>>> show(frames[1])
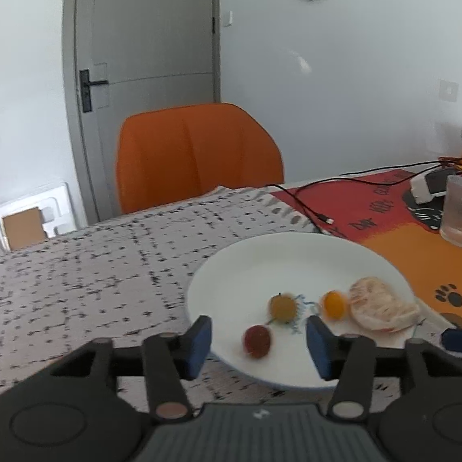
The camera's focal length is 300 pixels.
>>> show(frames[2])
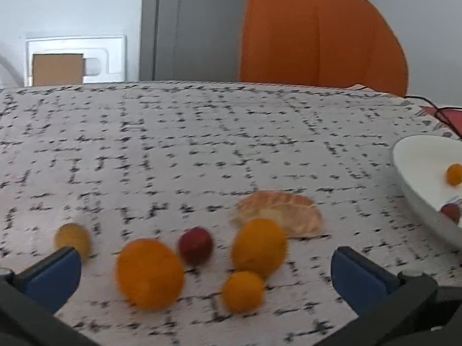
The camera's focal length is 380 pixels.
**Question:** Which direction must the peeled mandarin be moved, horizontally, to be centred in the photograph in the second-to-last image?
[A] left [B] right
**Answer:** A

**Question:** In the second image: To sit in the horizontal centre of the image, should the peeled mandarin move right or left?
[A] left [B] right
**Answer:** B

